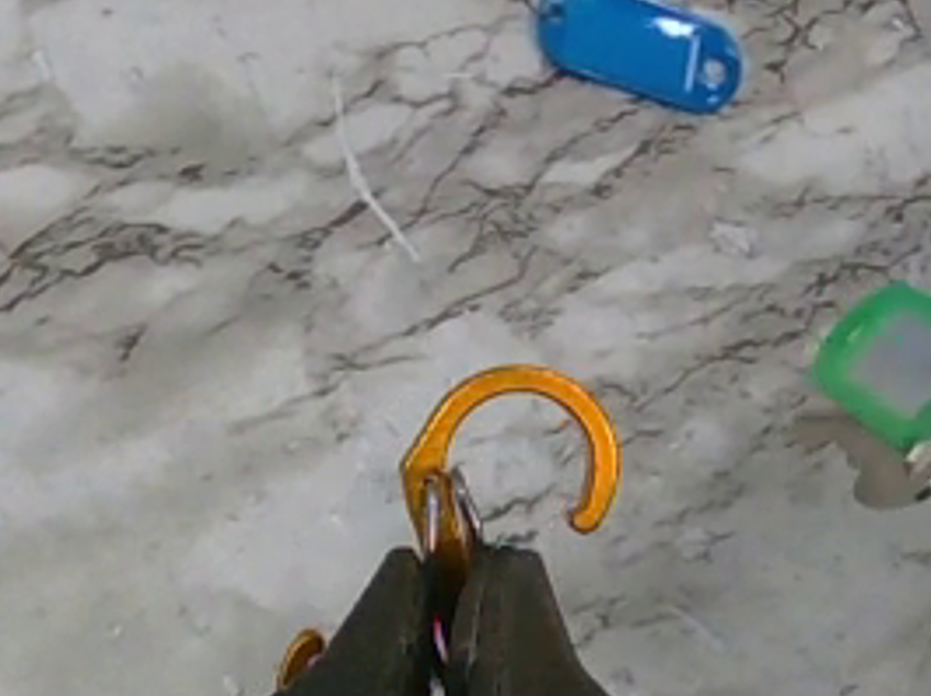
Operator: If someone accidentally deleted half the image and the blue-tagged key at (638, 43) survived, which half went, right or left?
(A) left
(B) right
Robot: A
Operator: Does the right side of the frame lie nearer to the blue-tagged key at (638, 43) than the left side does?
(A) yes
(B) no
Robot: A
